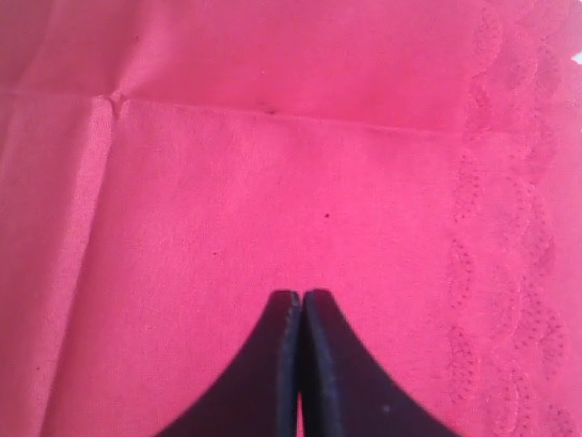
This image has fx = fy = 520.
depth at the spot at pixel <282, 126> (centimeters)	23
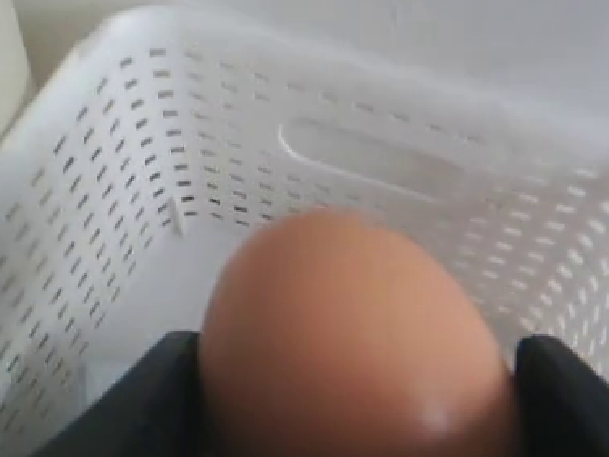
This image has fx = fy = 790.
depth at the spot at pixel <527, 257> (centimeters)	22
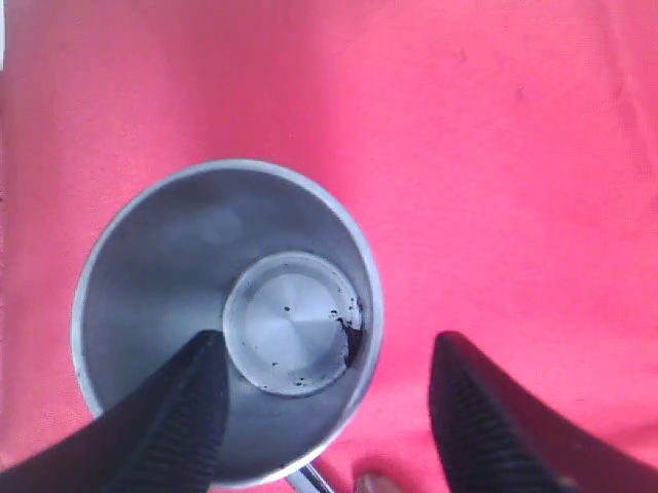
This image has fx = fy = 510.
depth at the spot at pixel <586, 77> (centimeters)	20
